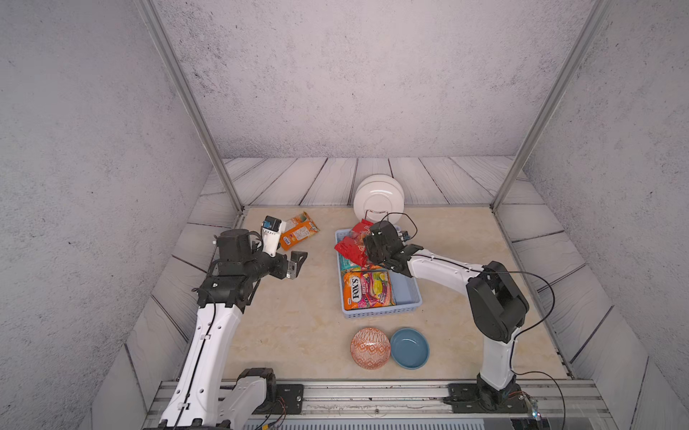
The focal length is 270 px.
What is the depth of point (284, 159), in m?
1.085
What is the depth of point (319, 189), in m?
1.196
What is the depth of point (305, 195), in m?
1.229
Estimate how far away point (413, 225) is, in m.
0.827
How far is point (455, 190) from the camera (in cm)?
120.9
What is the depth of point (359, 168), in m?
1.111
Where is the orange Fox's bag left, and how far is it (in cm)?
(362, 289), 89.6 cm
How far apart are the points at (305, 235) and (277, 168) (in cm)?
29.7
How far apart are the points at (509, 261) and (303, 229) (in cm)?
82.2
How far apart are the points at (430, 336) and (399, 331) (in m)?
0.120
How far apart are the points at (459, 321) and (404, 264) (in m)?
0.388
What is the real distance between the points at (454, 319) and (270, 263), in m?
0.633
